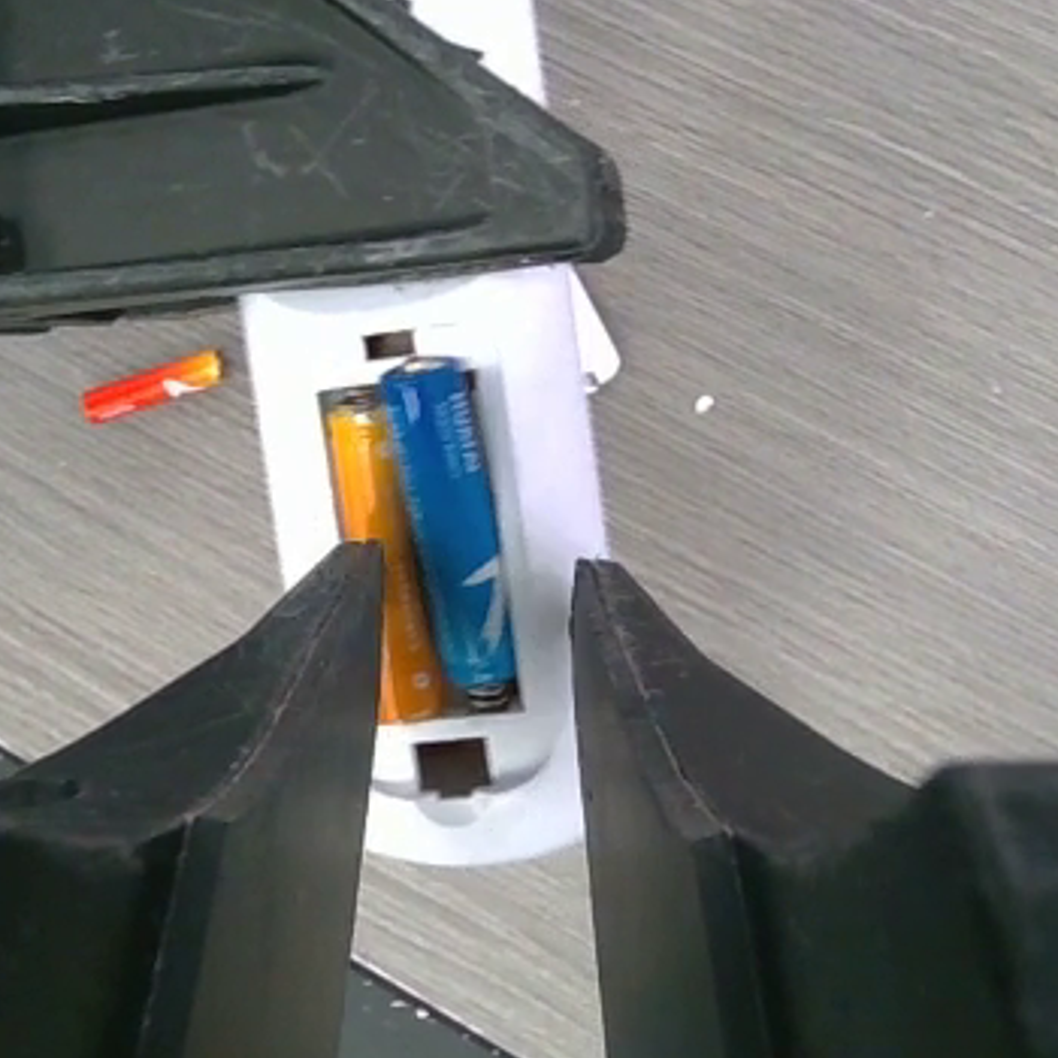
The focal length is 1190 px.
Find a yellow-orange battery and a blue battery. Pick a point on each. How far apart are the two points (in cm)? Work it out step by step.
Yellow-orange battery: pixel (373, 509), depth ≈ 15.0 cm
Blue battery: pixel (424, 394), depth ≈ 14.6 cm
Difference in the image plane ≈ 1.6 cm
Depth difference = 15.0 − 14.6 = 0.4 cm
Total distance = √(difference in the image plane² + depth difference²) = √(1.6² + 0.4²) = 1.6 cm
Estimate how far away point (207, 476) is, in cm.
35.1
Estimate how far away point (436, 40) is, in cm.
13.5
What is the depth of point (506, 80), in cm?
13.8
